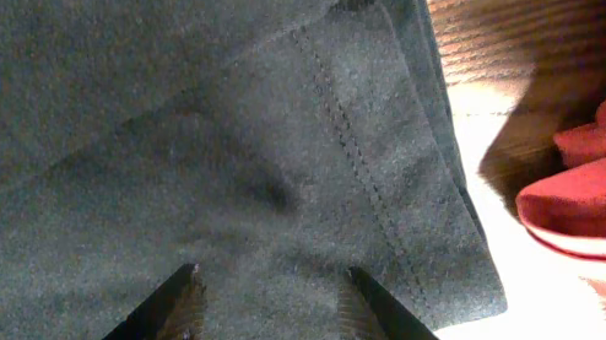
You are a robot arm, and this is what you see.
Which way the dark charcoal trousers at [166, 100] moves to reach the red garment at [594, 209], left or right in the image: right.
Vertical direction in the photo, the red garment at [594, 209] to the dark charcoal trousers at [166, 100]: up.
